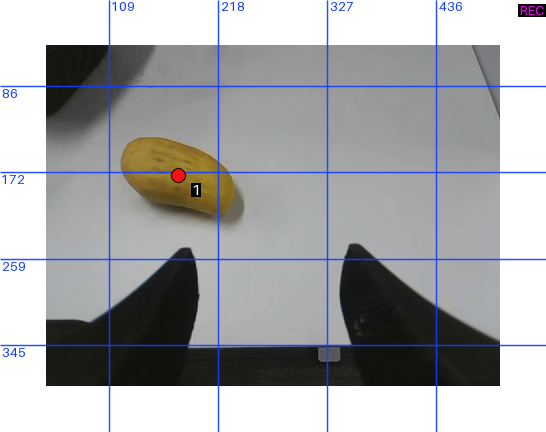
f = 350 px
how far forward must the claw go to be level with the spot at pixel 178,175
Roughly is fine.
193 millimeters.
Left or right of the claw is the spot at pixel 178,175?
Left!
